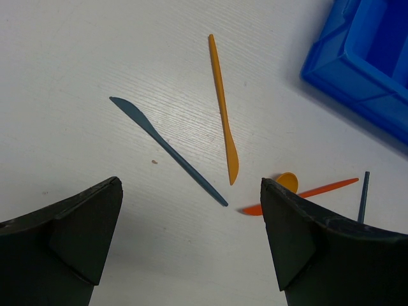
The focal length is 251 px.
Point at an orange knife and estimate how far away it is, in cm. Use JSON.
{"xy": [222, 108], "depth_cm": 31.3}
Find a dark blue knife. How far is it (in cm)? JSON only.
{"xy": [168, 151], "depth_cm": 29.8}
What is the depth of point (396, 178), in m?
0.379
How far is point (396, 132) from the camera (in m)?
0.363
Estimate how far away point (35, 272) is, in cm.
7.3
